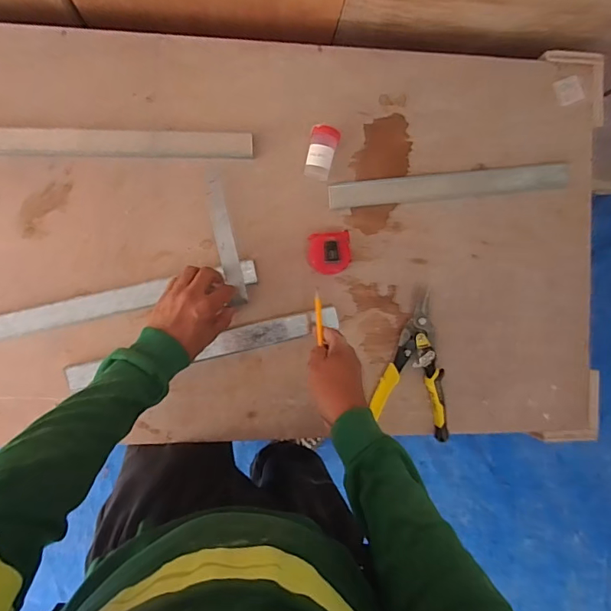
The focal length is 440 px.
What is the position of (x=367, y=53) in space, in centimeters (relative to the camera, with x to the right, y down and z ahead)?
(9.5, -38.2, 66.9)

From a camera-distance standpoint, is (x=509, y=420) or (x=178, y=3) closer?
(x=178, y=3)

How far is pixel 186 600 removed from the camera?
1.019ft

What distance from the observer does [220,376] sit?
66.1cm

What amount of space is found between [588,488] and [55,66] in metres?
1.746

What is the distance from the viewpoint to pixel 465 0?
0.627 m

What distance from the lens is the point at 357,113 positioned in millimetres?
669

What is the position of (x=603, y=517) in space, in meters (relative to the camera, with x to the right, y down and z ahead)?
(0.954, 0.680, 1.410)

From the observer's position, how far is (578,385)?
0.715 meters

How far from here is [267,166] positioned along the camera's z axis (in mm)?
652

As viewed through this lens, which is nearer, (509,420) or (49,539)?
(49,539)

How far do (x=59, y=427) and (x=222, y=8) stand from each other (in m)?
0.609

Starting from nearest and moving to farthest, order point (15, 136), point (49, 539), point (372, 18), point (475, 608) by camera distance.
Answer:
point (475, 608) → point (49, 539) → point (15, 136) → point (372, 18)

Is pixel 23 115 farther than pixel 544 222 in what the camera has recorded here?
No

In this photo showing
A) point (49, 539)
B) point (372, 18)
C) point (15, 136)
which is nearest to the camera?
point (49, 539)

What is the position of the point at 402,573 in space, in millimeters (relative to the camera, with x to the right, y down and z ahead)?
(88, 243, 400)

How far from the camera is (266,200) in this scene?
2.142ft

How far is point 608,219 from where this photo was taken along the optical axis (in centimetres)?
149.6

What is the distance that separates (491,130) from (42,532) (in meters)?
0.763

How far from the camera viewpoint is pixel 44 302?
62.9cm

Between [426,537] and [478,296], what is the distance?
411 millimetres

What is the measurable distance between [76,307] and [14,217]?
0.149 m

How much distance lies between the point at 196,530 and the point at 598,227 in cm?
161.9
